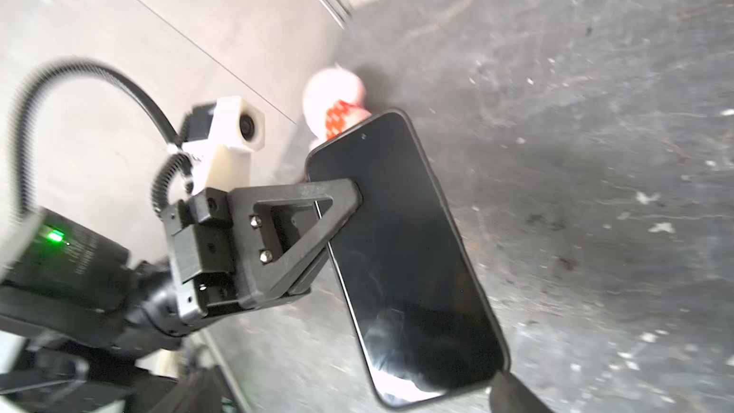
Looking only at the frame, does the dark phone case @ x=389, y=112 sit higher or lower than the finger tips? In the frame, the dark phone case @ x=389, y=112 appears higher than the finger tips.
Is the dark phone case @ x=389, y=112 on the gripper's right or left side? right
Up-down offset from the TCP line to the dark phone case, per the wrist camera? I'd say 46 mm up.
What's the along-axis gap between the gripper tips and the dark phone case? 133 mm from the fingertips.
